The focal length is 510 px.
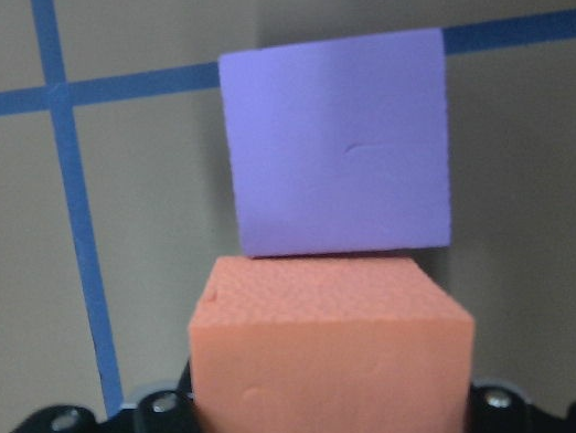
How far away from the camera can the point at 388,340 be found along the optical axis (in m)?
0.11

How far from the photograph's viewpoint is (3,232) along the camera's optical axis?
0.21 meters

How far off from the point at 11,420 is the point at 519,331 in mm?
221

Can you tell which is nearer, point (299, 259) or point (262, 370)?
point (262, 370)

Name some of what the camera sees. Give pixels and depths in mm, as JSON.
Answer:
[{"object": "purple block", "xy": [337, 157], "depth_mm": 139}, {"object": "orange block", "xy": [332, 388], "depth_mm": 110}]

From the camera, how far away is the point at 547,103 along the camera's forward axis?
19.2 centimetres

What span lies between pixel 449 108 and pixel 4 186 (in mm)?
183

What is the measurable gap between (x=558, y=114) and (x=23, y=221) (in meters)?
0.22

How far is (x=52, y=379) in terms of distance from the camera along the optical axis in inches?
8.68

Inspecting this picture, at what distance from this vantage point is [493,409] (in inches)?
4.25

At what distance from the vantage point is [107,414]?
0.731 feet

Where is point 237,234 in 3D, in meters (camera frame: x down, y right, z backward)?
(0.007, -0.021, -0.208)

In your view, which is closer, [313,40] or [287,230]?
[287,230]

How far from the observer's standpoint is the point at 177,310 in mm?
214

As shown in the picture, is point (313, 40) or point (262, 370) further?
point (313, 40)

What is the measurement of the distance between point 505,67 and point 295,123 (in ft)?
0.33

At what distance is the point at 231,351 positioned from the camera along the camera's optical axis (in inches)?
4.24

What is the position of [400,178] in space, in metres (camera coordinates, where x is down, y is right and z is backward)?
(-0.010, 0.030, -0.139)
